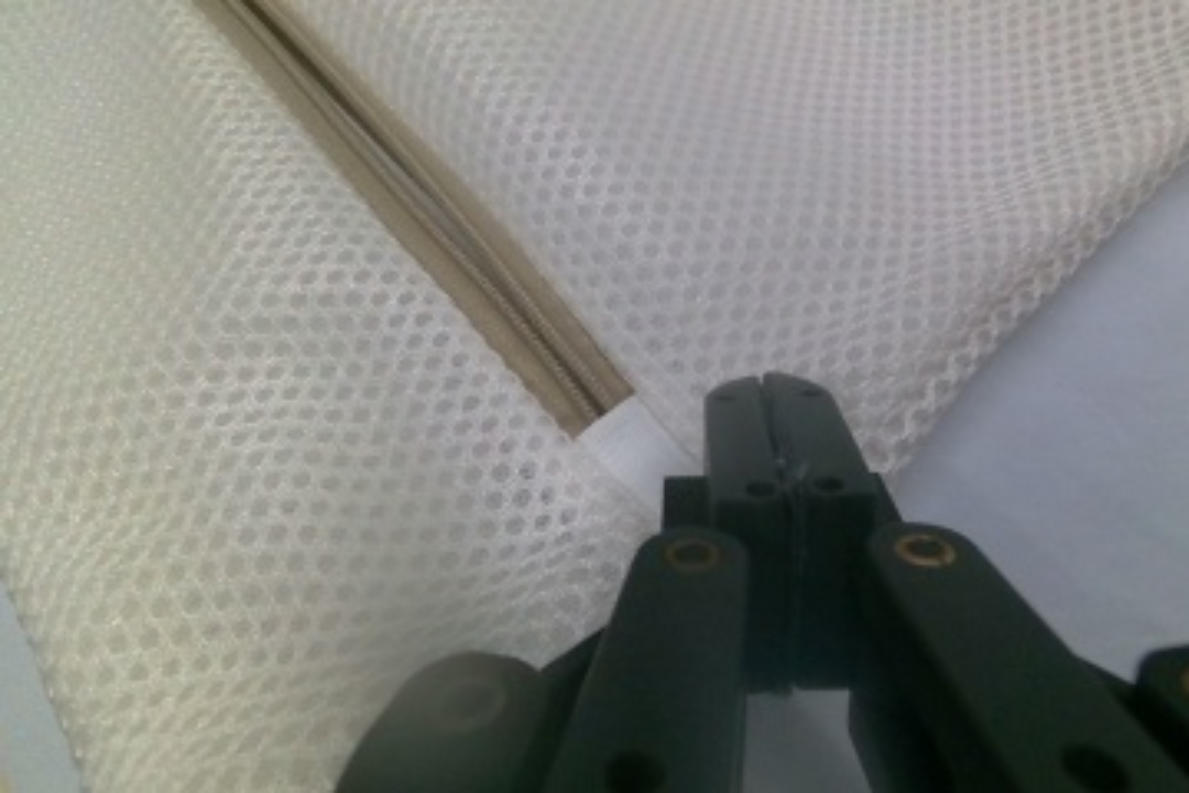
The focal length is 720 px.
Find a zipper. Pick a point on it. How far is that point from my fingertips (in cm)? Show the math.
Where the fingertips would meet: pixel (755, 438), depth ~ 11.2 cm
Zipper: pixel (444, 232), depth ~ 12.0 cm
Ahead = object depth - fingertip depth = 12.0 - 11.2 = 0.8 cm
Right of the fingertips ~ -5.2 cm
Down from the fingertips ~ -3.4 cm
Straight-line distance = sqrt(ahead**2 + right**2 + down**2) = sqrt(0.8**2 + (-5.2)**2 + (-3.4)**2) = 6.3 cm
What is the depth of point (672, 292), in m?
0.11
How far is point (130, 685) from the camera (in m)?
0.08
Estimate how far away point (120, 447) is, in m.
0.10
